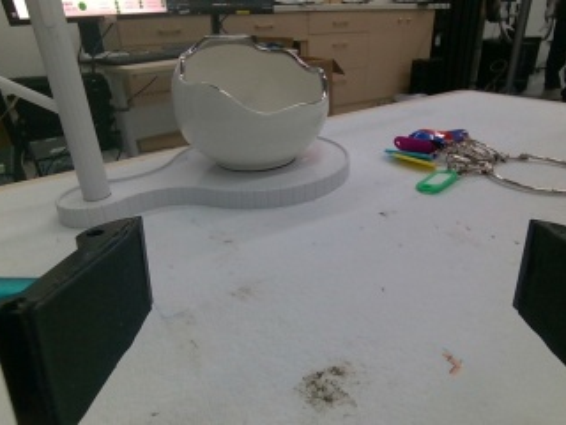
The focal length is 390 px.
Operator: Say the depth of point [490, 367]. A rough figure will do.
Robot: 6 inches
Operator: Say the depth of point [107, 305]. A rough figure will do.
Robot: 3 inches
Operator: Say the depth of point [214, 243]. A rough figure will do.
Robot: 10 inches
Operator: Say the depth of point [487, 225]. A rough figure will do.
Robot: 10 inches
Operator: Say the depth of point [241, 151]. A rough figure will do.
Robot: 12 inches
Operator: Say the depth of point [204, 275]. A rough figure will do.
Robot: 9 inches
